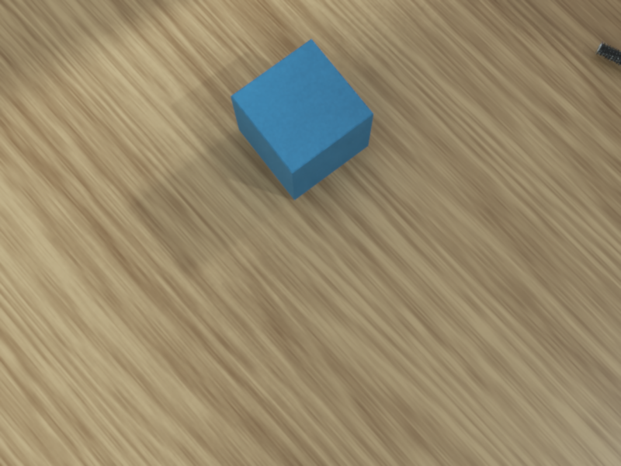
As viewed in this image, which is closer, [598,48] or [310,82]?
[310,82]

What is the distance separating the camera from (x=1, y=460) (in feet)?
0.911

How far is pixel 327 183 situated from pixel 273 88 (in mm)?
40

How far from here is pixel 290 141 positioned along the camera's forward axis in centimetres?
26.8

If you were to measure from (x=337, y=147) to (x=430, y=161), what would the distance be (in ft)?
0.127

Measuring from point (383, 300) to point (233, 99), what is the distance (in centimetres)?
7.8

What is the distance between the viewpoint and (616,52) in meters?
0.301

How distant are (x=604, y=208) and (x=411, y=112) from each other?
2.75 inches

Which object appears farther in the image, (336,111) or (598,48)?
(598,48)

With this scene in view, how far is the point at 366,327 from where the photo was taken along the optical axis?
0.286 m

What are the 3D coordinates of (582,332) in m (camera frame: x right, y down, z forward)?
(0.085, 0.031, 0.285)

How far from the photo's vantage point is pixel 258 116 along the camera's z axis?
10.62 inches

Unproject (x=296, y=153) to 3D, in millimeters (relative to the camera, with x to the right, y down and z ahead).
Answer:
(-4, -23, 267)

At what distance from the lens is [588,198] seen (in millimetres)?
295

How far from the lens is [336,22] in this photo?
310 millimetres

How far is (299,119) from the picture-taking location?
269 millimetres

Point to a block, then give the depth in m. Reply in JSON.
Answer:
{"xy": [303, 119], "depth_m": 0.270}
